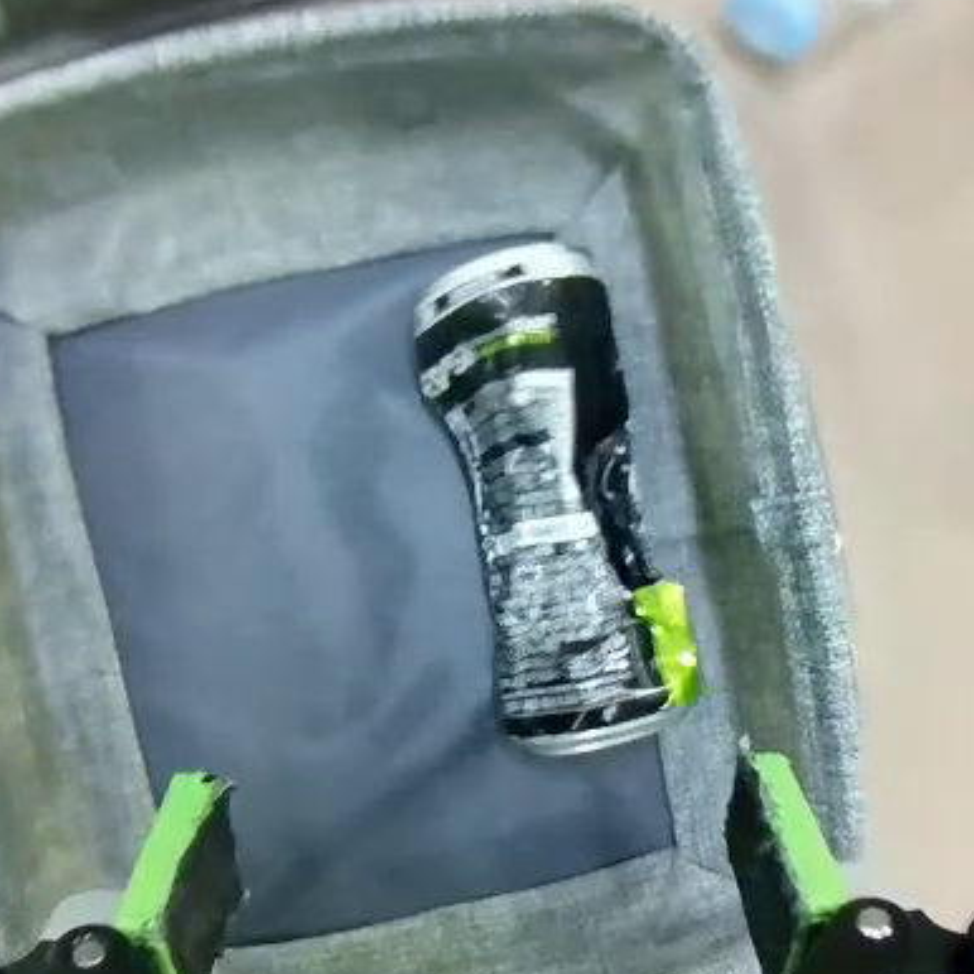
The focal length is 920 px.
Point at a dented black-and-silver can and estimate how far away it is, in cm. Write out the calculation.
Position in the image: (548, 495)
Edge pixels: (496, 254), (612, 745)
Size in pixels = sqrt((612 - 496)^2 + (745 - 254)^2) = 505 px
Actual size: about 12.9 cm
Depth = focal length * actual size / size in pixels = 920 * 12.9 / 505 = 23.5 cm
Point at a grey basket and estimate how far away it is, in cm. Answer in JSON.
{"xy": [758, 374], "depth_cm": 21.7}
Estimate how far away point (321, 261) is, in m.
0.269
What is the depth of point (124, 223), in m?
0.257
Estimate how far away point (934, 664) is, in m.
0.300
